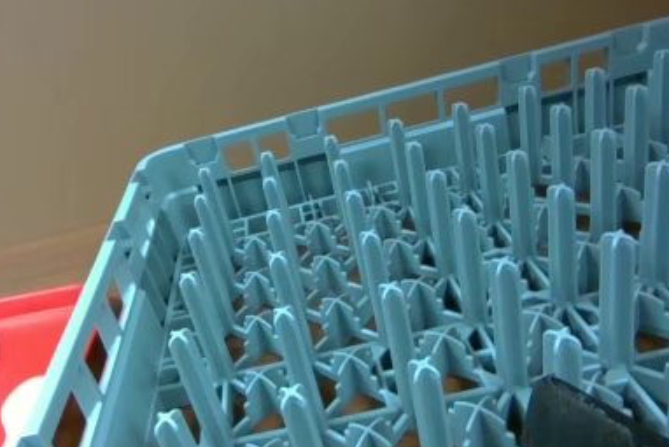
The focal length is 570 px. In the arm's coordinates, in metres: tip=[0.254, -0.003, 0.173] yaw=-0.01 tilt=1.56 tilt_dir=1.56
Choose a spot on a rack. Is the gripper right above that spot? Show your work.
Rack: pixel (470, 318)
Going straight down, the gripper lands: below the image
Error right in the image ≈ 0.088 m
Error up in the image ≈ 0.206 m
Image right, in the arm's axes = (cos(yaw), sin(yaw)) = (cos(-0.01), sin(-0.01)) = (1.000, -0.010)
Image up, in the arm's axes = (-sin(yaw), cos(yaw)) = (0.010, 1.000)
Move = error right × image right + error up × image up = 0.088 × (1.000, -0.010) + 0.206 × (0.010, 1.000) = (0.090, 0.205) m
New position = tip + move = (0.254, -0.003) + (0.090, 0.205) = (0.344, 0.202) m
Length of the move = √(0.090² + 0.205²) = 0.224 m
Lined up (within 0.02 m)? 0.224 ≥ 0.02, so no
